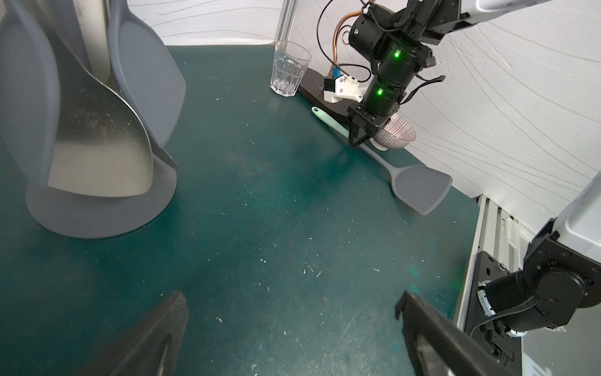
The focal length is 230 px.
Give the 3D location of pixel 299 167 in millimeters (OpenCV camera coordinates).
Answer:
(-3, -34, 394)

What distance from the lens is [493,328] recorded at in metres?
0.327

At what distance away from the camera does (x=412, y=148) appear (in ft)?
2.035

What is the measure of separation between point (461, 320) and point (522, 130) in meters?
0.398

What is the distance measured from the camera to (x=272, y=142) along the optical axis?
1.335 ft

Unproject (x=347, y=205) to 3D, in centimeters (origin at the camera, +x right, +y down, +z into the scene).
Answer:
(7.8, 2.6, 38.0)

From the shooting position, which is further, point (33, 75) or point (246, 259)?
point (246, 259)

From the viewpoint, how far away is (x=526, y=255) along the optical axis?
295mm

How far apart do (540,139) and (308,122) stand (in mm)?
470

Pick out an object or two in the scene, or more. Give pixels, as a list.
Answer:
- ribbed bowl (395, 134)

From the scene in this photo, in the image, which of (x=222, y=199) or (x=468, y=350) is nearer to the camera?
(x=468, y=350)

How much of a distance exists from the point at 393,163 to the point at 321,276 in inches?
12.77

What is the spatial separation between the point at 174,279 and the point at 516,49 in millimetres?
666

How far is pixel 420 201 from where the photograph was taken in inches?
16.17

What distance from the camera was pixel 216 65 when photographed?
0.499 metres

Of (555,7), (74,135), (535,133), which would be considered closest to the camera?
(74,135)

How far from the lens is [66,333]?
178mm

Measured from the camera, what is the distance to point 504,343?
321mm
